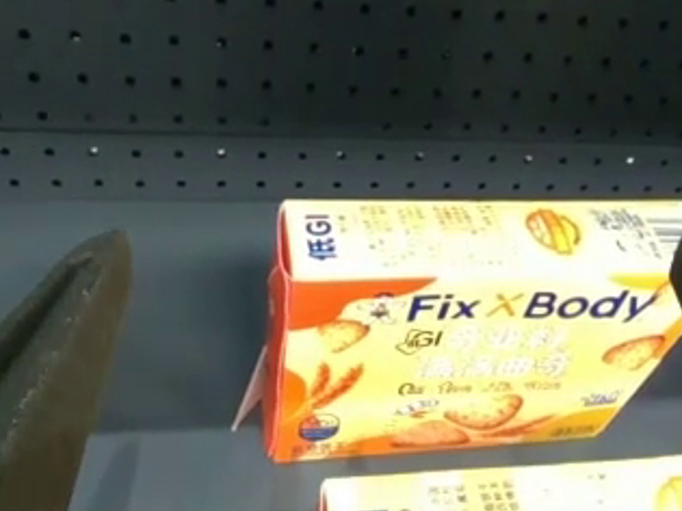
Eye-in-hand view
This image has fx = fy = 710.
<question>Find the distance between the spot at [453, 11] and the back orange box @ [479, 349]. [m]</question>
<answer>approximately 0.183 metres</answer>
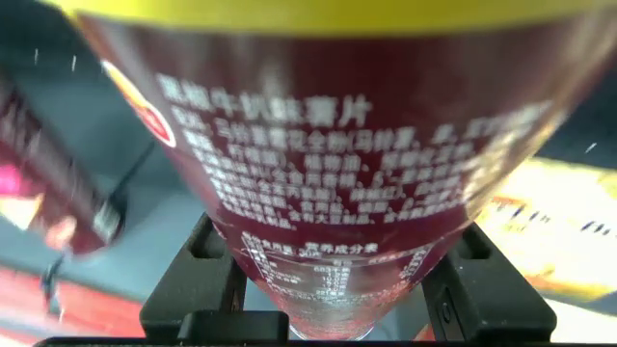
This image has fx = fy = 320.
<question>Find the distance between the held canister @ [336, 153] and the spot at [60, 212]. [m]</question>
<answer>approximately 0.308 metres</answer>
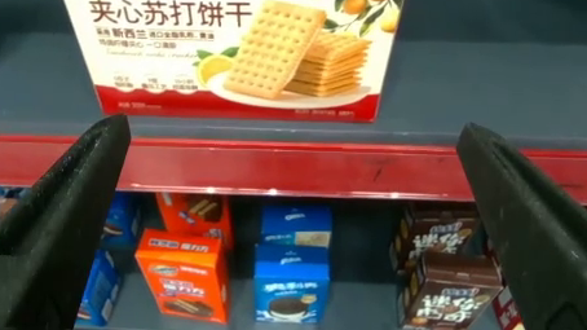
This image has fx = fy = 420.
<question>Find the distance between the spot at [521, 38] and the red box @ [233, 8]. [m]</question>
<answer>approximately 0.295 metres</answer>
